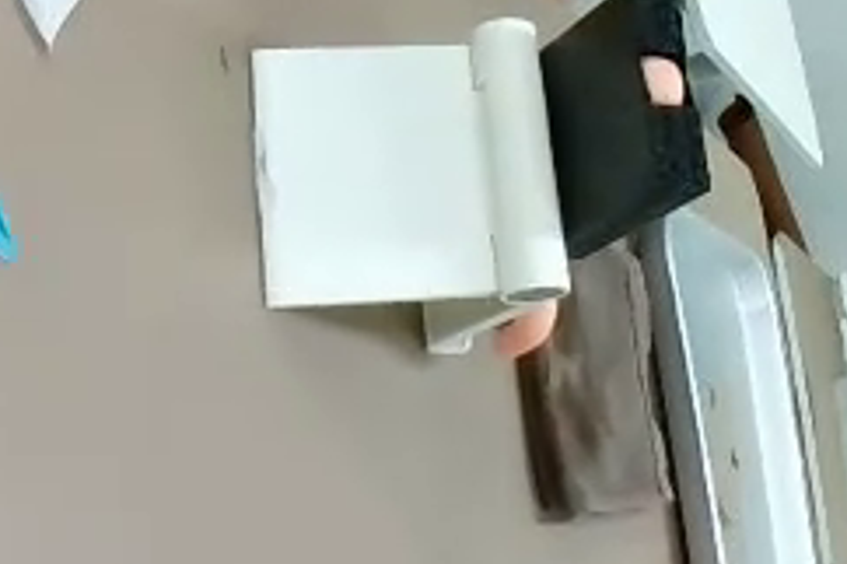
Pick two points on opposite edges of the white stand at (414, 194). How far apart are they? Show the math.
Physical size ~ 11.0 cm
Edge pixels: (260, 214), (555, 176)
Size in pixels = sqrt((555 - 260)**2 + (214 - 176)**2) = 297 px
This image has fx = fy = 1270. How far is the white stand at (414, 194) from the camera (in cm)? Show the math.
Distance from the camera = focal length * physical size / size in pixels = 1270 * 11.0 / 297 = 47.0 cm
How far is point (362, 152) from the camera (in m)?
0.477
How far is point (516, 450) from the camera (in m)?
0.614
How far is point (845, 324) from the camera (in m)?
2.457
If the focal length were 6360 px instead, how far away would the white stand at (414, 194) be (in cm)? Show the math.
Distance from the camera = focal length * physical size / size in pixels = 6360 * 11.0 / 297 = 235.6 cm
